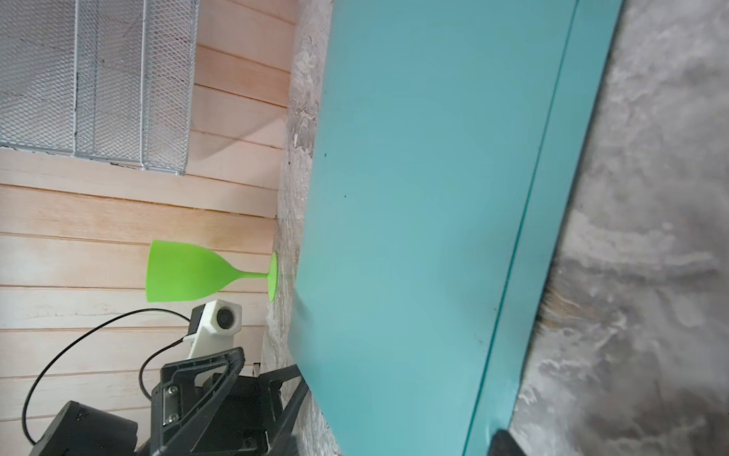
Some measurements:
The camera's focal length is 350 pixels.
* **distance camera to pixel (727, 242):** 66 millimeters.
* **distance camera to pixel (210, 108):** 609 millimeters.
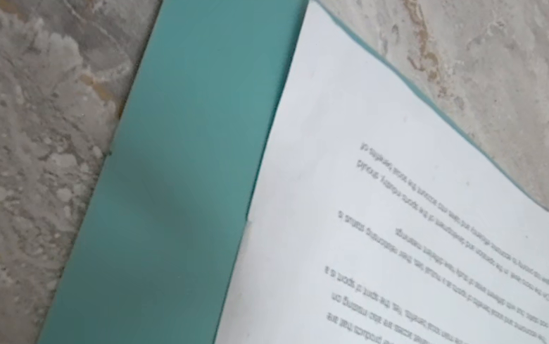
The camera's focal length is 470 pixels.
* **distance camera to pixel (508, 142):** 259 millimeters.
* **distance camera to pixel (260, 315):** 140 millimeters.
